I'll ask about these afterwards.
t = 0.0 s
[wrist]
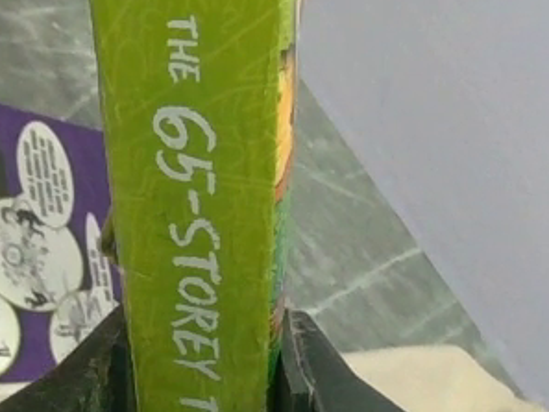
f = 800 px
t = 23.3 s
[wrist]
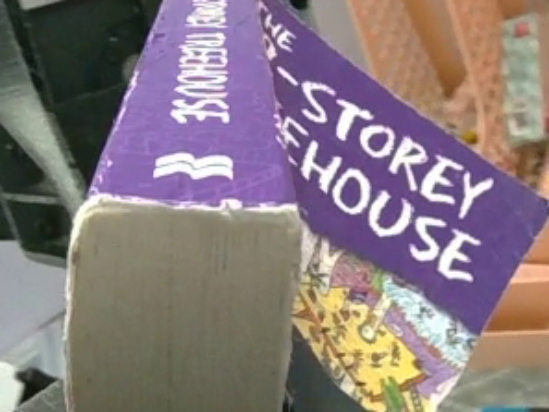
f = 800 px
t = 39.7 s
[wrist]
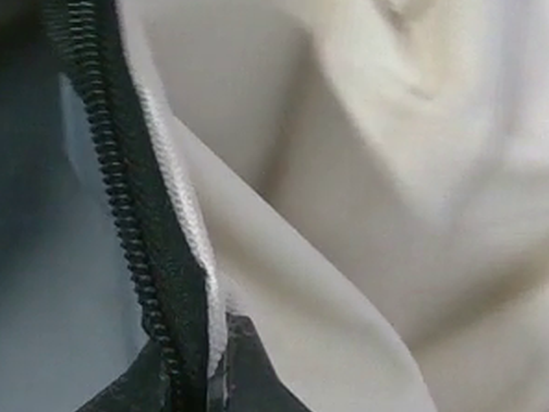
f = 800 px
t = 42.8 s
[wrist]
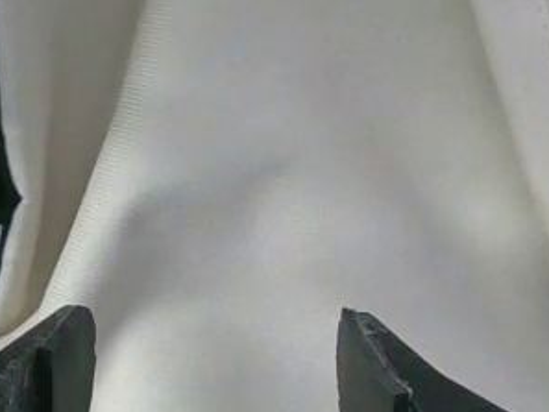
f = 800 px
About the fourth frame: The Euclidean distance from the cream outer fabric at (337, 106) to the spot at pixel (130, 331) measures 7.6 centimetres.
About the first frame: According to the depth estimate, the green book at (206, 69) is 9.3 centimetres from the camera.
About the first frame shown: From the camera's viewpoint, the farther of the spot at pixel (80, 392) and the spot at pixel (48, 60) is the spot at pixel (48, 60).
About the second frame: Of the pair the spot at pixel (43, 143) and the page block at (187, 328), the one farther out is the spot at pixel (43, 143).
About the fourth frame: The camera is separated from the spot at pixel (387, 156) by 20.7 centimetres.
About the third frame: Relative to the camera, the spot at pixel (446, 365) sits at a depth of 20.6 centimetres.
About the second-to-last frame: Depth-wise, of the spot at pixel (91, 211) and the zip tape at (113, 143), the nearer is the zip tape at (113, 143).
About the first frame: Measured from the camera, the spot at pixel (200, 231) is 10.5 centimetres away.
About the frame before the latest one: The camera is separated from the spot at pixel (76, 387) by 29.4 centimetres.
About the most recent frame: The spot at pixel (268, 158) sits 19.7 centimetres from the camera.
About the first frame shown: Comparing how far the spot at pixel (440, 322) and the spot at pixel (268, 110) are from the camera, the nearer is the spot at pixel (268, 110).
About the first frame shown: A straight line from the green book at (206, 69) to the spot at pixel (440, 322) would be 48.3 centimetres long.
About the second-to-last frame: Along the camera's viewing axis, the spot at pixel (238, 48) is 20.0 centimetres out.
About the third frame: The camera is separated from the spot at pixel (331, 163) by 20.2 centimetres.
